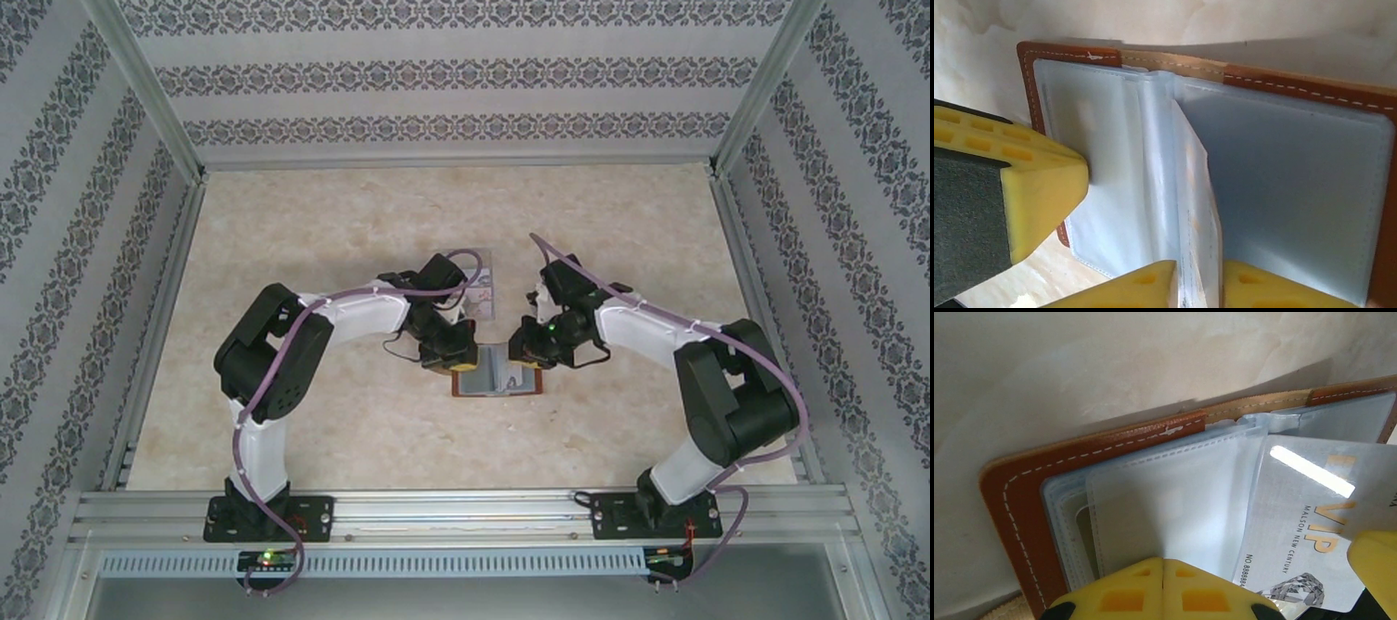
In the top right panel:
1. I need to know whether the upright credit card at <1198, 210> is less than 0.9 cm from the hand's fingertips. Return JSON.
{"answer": false}
